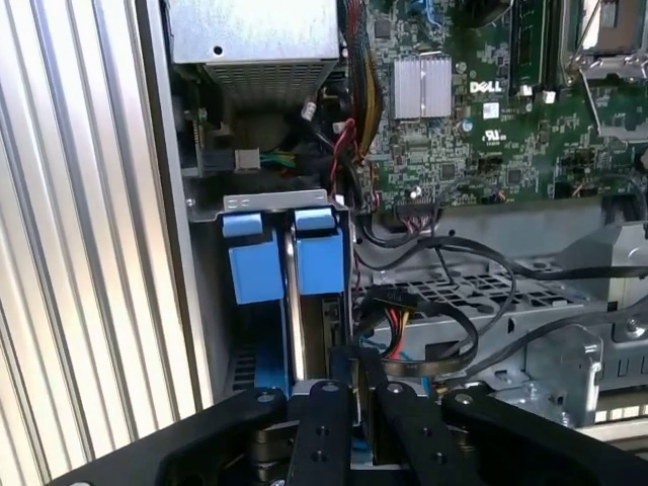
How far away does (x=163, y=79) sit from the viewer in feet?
0.47

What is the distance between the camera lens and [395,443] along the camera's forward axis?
9.0cm

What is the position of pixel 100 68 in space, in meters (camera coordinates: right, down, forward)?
(-0.169, -0.136, 0.299)

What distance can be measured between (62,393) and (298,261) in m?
0.30

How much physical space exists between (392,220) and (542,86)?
15.1 centimetres

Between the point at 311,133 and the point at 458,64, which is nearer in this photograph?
the point at 311,133

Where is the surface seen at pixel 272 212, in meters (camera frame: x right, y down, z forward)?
(-0.023, -0.016, 0.174)

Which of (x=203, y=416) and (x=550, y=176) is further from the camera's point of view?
(x=550, y=176)

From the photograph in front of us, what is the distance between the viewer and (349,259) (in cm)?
18.3

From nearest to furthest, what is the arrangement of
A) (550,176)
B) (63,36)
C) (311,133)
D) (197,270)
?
1. (197,270)
2. (311,133)
3. (63,36)
4. (550,176)

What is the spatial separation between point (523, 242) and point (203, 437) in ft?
1.12

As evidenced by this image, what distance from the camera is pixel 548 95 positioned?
0.30 metres

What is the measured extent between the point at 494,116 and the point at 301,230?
0.728ft

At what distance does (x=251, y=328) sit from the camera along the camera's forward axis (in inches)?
12.58

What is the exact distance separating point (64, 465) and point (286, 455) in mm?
378

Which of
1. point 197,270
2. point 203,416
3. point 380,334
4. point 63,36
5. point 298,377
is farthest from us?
point 63,36

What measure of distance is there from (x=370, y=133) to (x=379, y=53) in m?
0.09

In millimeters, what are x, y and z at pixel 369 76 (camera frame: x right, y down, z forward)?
(26, -100, 231)

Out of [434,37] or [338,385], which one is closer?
[338,385]

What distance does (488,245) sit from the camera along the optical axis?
0.35 meters

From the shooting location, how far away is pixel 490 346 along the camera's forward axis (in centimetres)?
26.7

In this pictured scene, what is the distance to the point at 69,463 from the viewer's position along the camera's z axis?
1.193 ft

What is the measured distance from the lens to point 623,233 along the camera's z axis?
0.26 meters
